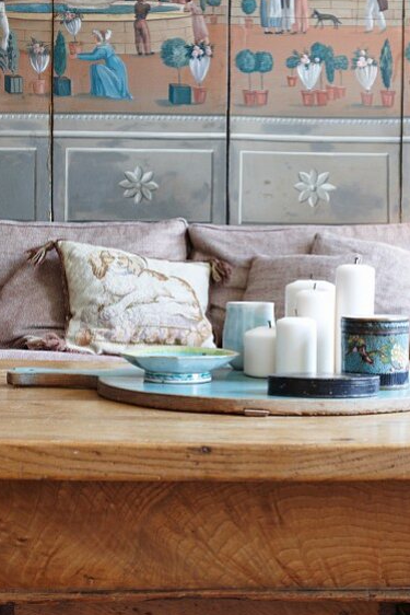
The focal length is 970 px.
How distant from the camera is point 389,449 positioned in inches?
39.8

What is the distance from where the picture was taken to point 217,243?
2.94 meters

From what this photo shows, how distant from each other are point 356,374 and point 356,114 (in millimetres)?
2094

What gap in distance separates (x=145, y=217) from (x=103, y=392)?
1.96 m

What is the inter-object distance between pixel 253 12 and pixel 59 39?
2.18ft

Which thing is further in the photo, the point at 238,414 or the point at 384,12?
the point at 384,12

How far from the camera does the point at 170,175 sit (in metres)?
3.31

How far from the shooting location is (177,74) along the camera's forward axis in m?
3.29

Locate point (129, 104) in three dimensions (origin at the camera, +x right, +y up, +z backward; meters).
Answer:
(-0.26, 0.69, -3.31)

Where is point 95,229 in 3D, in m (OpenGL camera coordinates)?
(-0.33, 0.24, -2.95)

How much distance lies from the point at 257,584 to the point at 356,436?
0.20 metres

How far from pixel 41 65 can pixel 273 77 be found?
0.79m

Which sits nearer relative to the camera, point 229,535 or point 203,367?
point 229,535

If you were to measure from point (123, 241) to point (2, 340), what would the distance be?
0.48 meters

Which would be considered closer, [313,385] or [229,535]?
[229,535]

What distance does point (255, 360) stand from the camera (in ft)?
4.87

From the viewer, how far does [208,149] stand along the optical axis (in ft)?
10.8

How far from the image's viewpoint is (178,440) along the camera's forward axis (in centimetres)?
103

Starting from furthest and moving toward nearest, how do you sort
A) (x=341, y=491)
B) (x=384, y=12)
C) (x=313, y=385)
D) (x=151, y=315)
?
(x=384, y=12), (x=151, y=315), (x=313, y=385), (x=341, y=491)

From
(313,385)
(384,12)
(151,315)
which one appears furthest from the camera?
(384,12)

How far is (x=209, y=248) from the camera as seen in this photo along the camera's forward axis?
2.94m

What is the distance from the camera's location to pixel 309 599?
106 centimetres

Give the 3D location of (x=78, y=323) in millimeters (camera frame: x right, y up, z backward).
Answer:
(-340, -42, -2629)
